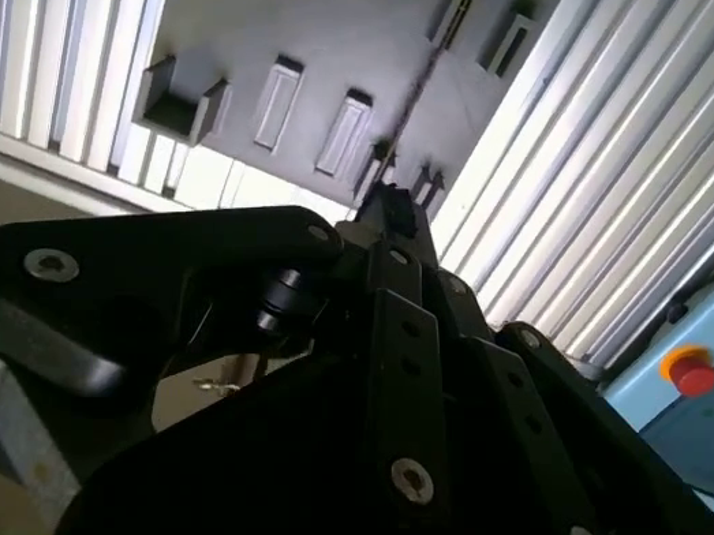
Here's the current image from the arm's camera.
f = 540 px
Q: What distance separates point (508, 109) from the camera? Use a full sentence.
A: Seen from the camera, point (508, 109) lies at a depth of 34.0 cm.
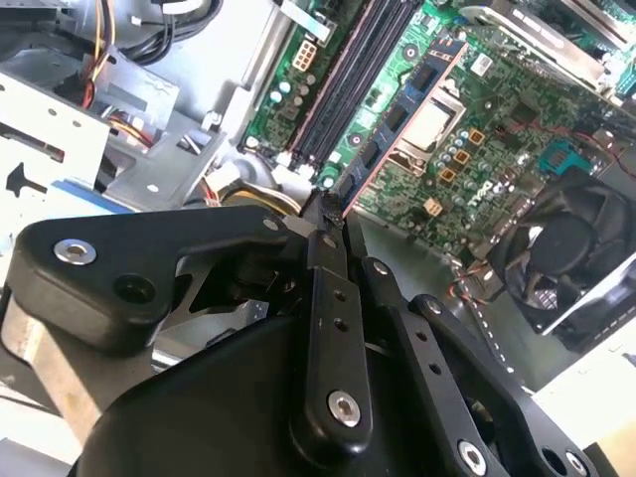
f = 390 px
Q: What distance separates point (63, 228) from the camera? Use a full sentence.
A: Seen from the camera, point (63, 228) lies at a depth of 7.2 cm.
